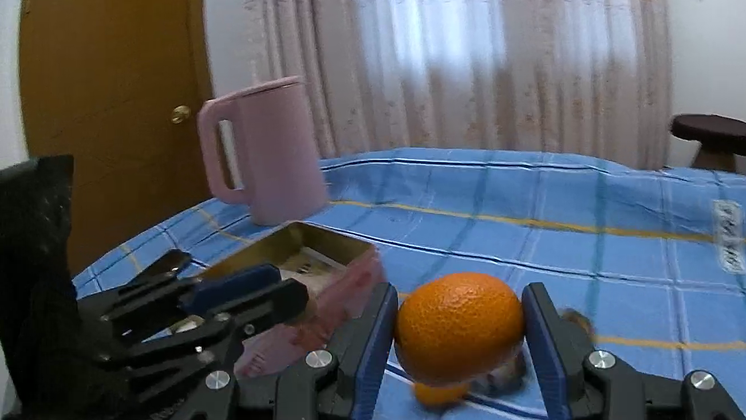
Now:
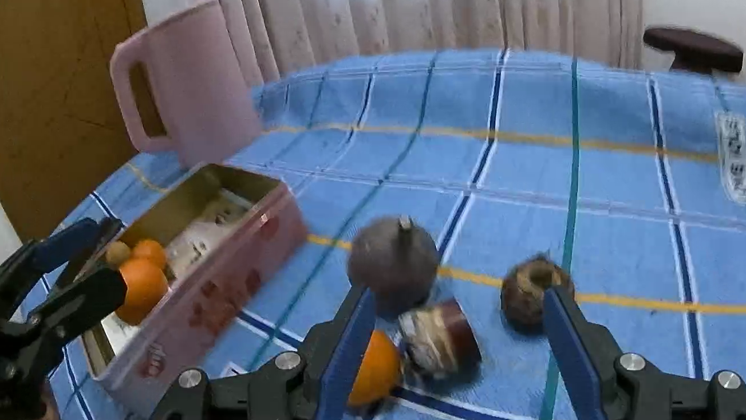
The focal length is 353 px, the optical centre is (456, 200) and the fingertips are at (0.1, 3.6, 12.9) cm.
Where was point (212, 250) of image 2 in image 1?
[319, 290]
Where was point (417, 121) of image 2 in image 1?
[472, 208]
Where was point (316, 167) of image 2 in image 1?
[389, 237]
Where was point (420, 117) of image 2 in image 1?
[475, 205]
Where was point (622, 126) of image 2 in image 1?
[636, 216]
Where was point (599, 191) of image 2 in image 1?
[614, 267]
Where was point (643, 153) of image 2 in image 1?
[652, 237]
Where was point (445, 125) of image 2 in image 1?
[497, 214]
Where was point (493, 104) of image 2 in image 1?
[534, 198]
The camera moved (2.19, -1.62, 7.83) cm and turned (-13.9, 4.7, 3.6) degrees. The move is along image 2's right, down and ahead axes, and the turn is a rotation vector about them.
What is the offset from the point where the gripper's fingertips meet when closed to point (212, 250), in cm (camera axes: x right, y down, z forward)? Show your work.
In image 1: (319, 290)
Lens distortion: too large to triangulate
Estimated depth ≈ 17.3 cm
Right of the camera ≈ -14.7 cm
Down from the camera ≈ 3.0 cm
From the fingertips = (right, down, depth) − fingertips = (-14.7, 3.0, 17.3) − (0.1, 3.6, 12.9) = (-14.8, -0.6, 4.4) cm
Between the fingers? no
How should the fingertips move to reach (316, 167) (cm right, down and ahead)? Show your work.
In image 1: (389, 237)
Lens distortion: too large to triangulate
Estimated depth ≈ 33.0 cm
Right of the camera ≈ -13.9 cm
Down from the camera ≈ -3.3 cm
From the fingertips = (right, down, depth) − fingertips = (-13.9, -3.3, 33.0) − (0.1, 3.6, 12.9) = (-14.0, -6.9, 20.1) cm
Between the fingers? no
